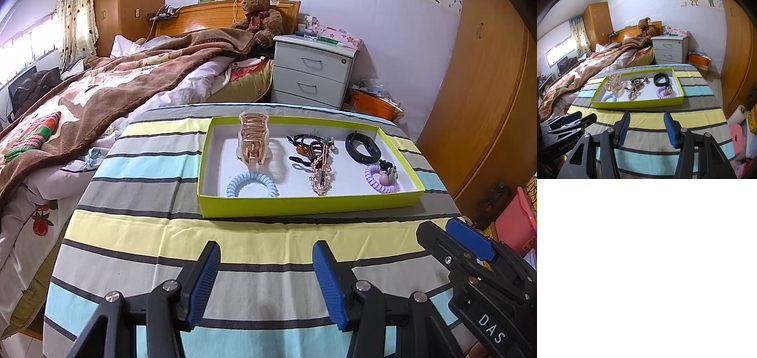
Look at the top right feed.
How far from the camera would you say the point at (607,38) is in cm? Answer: The depth is 170.8 cm.
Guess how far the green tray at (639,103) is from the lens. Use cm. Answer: The green tray at (639,103) sits about 21.1 cm away.
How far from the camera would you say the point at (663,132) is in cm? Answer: Close to 16.7 cm.
